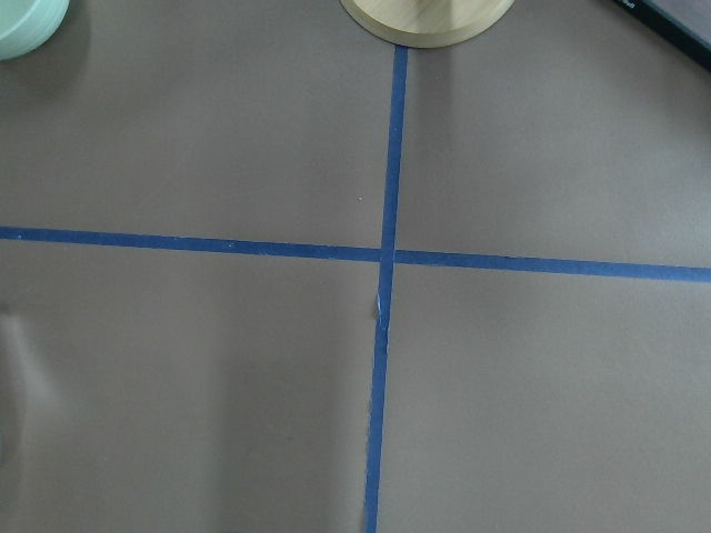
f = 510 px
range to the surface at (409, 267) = 38 cm
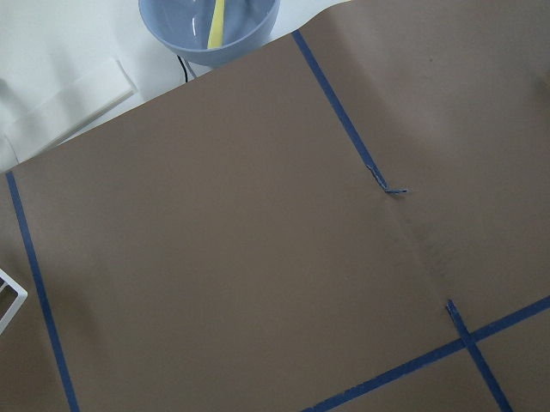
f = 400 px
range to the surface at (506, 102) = 44 cm
